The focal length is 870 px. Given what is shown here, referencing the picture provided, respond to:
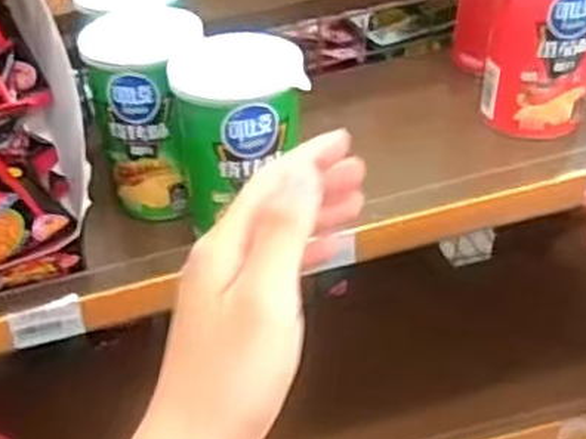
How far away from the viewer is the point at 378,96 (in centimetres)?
74.7

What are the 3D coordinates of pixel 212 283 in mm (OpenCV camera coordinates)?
(-32, 25, 343)

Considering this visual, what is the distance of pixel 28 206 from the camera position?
19.04 inches

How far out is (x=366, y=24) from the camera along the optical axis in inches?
35.19

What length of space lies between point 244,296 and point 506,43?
343 millimetres

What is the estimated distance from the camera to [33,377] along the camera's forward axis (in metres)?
0.850

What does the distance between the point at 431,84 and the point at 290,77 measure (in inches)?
10.86

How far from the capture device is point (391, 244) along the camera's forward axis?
0.551 metres

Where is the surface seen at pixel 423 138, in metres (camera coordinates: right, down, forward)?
(0.104, -0.064, 0.732)

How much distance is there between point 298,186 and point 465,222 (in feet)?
0.746

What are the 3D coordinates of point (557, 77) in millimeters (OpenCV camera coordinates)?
(167, -89, 596)

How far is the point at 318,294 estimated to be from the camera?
888 mm

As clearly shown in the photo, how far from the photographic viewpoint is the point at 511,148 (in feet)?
2.279

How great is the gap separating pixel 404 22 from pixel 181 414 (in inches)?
25.18

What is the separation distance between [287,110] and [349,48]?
415mm

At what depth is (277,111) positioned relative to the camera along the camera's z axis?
482 mm

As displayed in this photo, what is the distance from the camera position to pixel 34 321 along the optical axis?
1.621ft

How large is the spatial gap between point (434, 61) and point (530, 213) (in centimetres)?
21.6
